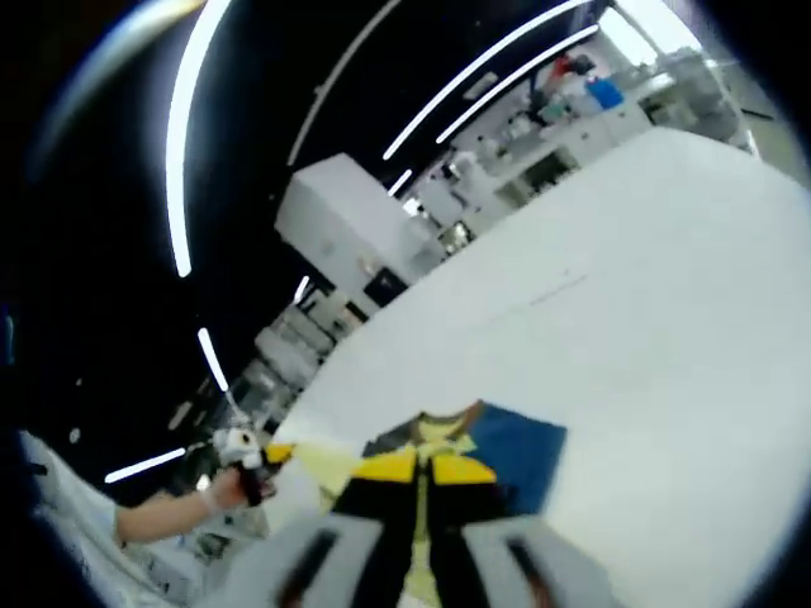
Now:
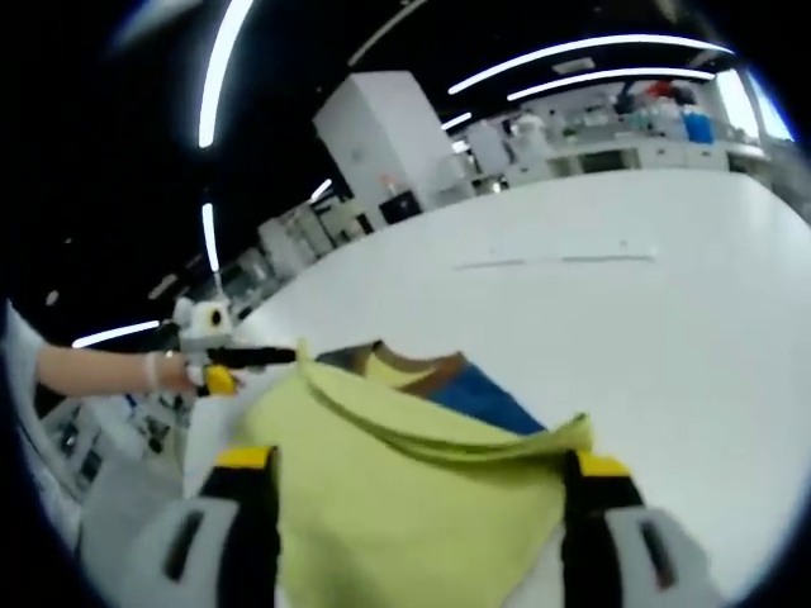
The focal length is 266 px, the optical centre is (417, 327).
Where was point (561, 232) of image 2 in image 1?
[522, 277]
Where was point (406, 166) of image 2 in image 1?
[373, 243]
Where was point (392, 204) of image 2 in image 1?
[374, 285]
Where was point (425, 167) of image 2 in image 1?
[391, 240]
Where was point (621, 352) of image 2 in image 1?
[576, 358]
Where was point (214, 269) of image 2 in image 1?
[224, 388]
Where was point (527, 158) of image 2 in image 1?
[476, 197]
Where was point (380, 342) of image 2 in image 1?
[423, 413]
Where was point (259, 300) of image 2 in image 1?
[278, 409]
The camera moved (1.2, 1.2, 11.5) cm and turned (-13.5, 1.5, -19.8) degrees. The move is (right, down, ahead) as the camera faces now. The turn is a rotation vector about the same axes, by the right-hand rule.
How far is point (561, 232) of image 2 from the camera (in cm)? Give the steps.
Match in image 1: (522, 277)
Lens distortion: too large to triangulate
Estimated depth ≈ 34.2 cm
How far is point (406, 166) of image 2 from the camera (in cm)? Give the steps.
Match in image 1: (373, 243)
Lens distortion: too large to triangulate
Estimated depth ≈ 239.1 cm
